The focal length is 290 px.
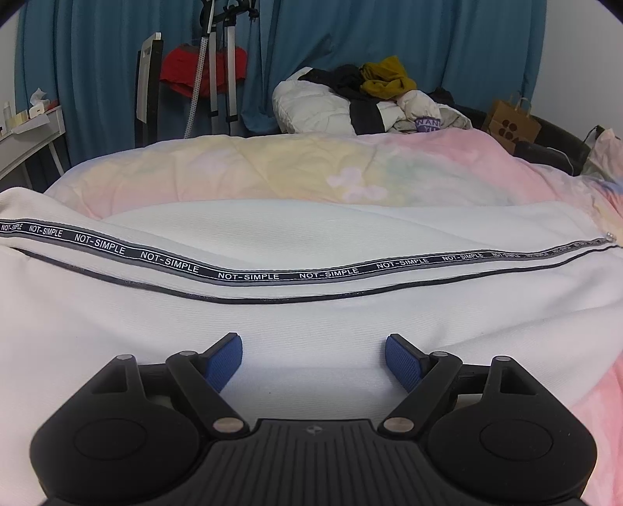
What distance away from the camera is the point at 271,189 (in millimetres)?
356

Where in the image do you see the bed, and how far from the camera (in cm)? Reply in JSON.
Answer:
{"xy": [272, 168], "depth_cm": 37.9}

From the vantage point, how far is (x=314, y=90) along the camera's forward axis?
105.9 cm

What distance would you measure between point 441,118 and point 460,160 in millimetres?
641

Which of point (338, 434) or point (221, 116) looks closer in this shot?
point (338, 434)

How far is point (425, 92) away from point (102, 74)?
5.976ft

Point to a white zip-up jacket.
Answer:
(311, 318)

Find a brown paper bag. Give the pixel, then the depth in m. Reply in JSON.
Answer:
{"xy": [510, 123], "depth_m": 1.152}

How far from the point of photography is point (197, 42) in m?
1.042

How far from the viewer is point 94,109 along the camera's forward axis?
1.142 meters

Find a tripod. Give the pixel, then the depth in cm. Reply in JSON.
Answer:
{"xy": [231, 71], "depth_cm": 104.3}

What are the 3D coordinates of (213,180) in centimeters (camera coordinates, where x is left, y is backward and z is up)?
(12.0, -33.6, 11.3)

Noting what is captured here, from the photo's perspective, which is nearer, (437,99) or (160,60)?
(160,60)

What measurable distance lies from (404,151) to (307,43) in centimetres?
117.6

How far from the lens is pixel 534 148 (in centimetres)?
82.6

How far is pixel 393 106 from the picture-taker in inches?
37.68

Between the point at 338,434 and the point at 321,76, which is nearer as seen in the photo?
the point at 338,434

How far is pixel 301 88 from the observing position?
1074 millimetres

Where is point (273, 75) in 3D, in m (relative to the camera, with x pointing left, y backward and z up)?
(0.189, -1.244, 1.000)

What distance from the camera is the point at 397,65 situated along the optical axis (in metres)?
1.020

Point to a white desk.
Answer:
(34, 132)

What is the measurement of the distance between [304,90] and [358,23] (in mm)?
559
